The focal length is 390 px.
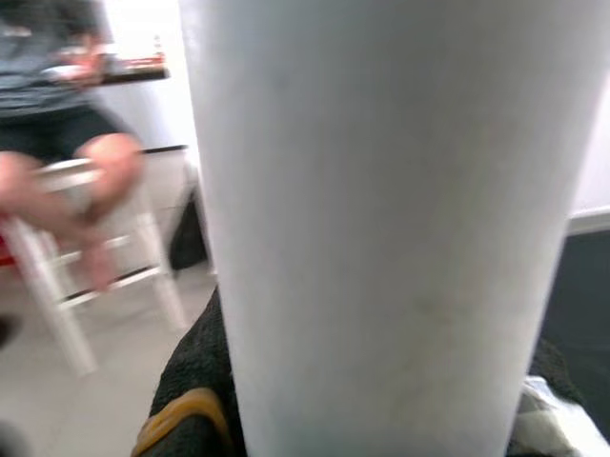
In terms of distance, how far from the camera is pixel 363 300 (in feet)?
0.168

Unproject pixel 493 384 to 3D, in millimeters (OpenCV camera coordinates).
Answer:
(29, 25, 60)

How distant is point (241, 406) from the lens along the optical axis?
6.6 cm

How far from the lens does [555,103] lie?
4.4 cm

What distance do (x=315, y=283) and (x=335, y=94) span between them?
0.95 inches

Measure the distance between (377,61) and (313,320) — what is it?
0.111ft

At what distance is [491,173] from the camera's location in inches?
1.77

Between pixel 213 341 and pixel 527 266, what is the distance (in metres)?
0.052

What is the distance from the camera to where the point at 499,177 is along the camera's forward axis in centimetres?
4.6

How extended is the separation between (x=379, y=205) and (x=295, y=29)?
2.1 cm

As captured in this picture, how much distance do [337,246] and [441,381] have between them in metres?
0.027

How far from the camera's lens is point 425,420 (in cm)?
6.0

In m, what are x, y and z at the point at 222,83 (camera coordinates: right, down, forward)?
(-0.010, -0.016, 0.045)

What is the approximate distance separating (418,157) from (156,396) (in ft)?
0.180

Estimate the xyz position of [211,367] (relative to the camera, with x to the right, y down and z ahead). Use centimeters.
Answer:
(-1.7, 2.5, 6.7)

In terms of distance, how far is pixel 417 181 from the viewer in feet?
0.147

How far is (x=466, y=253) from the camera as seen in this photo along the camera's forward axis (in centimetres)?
4.8

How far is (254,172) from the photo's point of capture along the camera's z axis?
4.9 cm
